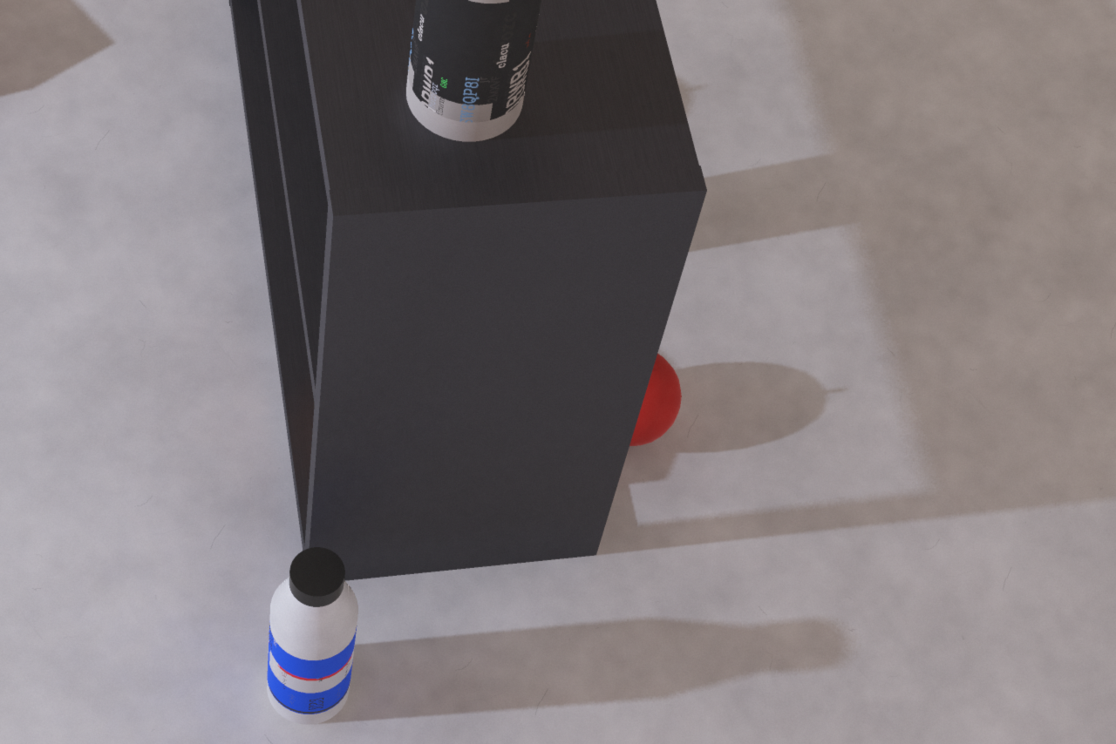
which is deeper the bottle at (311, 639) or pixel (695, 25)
Pixel (695, 25).

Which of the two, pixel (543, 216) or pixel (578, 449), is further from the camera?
Pixel (578, 449).

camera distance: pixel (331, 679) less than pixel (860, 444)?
Yep.

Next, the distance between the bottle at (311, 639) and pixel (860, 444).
1.4 feet.

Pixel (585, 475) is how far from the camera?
4.3 feet.

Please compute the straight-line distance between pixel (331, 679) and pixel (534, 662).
0.5 feet.

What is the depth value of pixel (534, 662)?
4.5 feet.

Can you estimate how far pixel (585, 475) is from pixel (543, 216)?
0.9 feet.

